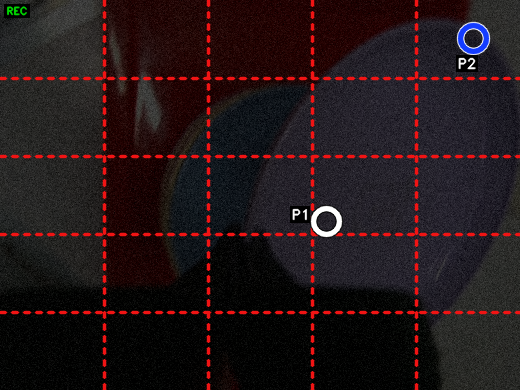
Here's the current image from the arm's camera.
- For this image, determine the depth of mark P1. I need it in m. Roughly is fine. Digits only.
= 0.17
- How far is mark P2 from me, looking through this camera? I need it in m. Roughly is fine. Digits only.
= 0.15
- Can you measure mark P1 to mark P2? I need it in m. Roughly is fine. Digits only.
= 0.11
